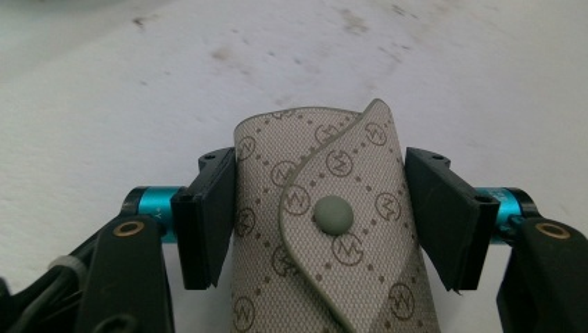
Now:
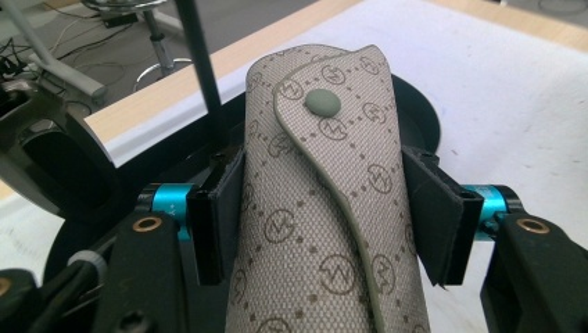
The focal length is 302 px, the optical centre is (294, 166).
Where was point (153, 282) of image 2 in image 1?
on the gripper
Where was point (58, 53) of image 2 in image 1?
out of view
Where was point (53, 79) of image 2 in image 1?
out of view
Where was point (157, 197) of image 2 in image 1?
on the gripper
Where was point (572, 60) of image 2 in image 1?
out of view
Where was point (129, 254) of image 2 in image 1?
on the gripper
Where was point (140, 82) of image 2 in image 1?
out of view
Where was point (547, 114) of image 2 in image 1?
out of view
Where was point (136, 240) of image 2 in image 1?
on the gripper
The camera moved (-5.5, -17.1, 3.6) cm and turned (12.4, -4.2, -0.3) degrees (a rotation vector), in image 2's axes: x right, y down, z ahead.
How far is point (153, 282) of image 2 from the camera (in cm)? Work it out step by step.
In image 1: it moves with the camera, so can't triangulate
Depth by eye ≈ 5.4 cm
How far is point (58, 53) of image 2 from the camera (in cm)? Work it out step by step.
In image 1: out of view, so can't triangulate
Depth by eye ≈ 150.4 cm
